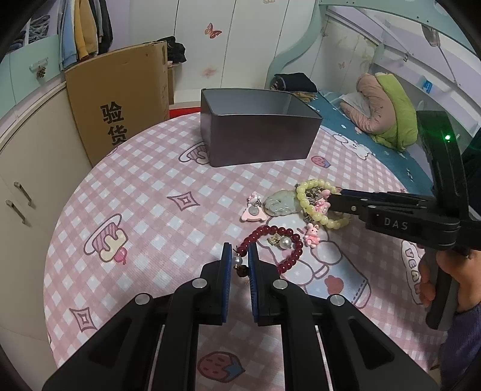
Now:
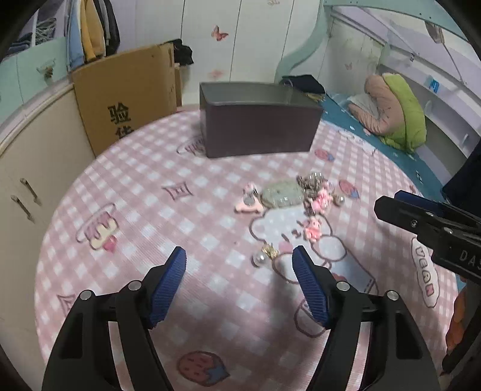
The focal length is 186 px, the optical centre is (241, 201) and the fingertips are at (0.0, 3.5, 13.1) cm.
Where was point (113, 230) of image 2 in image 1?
[122, 242]
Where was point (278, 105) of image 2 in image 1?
[279, 115]
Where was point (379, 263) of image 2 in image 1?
[372, 265]
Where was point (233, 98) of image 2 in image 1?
[235, 108]
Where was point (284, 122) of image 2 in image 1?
[284, 132]
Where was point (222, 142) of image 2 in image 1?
[225, 151]
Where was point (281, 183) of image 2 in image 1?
[282, 191]
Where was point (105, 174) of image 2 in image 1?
[107, 183]
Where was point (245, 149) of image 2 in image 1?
[247, 158]
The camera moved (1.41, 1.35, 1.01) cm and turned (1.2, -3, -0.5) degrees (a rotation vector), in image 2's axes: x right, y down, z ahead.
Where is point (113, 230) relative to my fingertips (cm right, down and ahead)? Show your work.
Same point in image 1: (122, 242)
Lens distortion: too large to triangulate
Depth: about 13.9 cm
Right of the camera: about -11.7 cm
Down from the camera: about 2.7 cm
From the fingertips = (right, down, depth) - fingertips = (-11.7, 2.7, 13.9) - (0.0, 3.5, 13.1) = (-11.7, -0.8, 0.8) cm
Between the fingers? no
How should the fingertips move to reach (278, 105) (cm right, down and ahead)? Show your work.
Same point in image 1: (279, 115)
Lens distortion: too large to triangulate
Depth: about 17.8 cm
Right of the camera: about 3.9 cm
Down from the camera: about -10.3 cm
From the fingertips = (right, down, depth) - fingertips = (3.9, -10.3, 17.8) - (0.0, 3.5, 13.1) = (3.9, -13.8, 4.7) cm
Between the fingers? no
